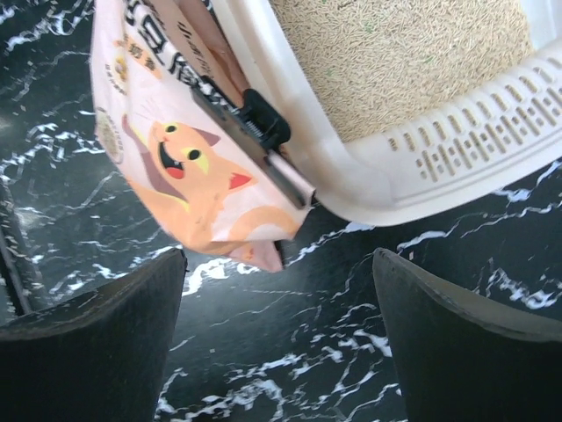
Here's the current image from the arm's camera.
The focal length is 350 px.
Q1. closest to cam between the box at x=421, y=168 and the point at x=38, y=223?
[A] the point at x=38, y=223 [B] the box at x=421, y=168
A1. B

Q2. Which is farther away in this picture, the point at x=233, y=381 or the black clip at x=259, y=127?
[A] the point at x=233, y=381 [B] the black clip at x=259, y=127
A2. A

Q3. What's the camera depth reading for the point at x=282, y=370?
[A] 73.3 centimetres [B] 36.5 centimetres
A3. B

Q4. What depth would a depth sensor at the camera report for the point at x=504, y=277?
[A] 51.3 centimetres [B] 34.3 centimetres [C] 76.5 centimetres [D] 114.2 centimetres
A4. B

